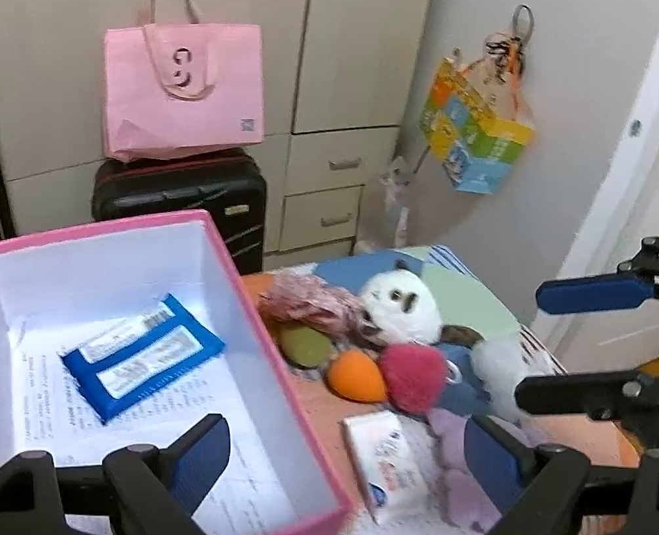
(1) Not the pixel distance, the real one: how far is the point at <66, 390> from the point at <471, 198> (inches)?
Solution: Approximately 40.0 in.
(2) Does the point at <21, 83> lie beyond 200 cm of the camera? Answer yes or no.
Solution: No.
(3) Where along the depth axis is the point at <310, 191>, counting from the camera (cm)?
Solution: Somewhere near 136.1 cm.
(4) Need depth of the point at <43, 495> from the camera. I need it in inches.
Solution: The camera is 2.7 in from the point at <43, 495>.
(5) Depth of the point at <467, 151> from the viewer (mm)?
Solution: About 984 mm.
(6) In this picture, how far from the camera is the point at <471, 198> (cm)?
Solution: Somewhere near 116.4 cm.
